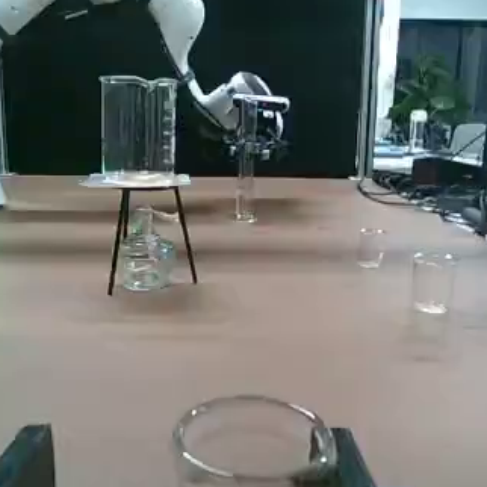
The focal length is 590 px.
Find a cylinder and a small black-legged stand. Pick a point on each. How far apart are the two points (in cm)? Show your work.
Cylinder: pixel (138, 117), depth ~ 67.9 cm
Small black-legged stand: pixel (121, 233), depth ~ 70.1 cm
Offset across the image ~ 13.7 cm
Depth offset = 70.1 - 67.9 = 2.2 cm
Total distance = sqrt(offset across the image**2 + depth offset**2) = sqrt(13.7**2 + 2.2**2) = 13.9 cm
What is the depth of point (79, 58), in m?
1.787
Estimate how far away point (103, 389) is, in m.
0.454
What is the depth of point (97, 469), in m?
0.353
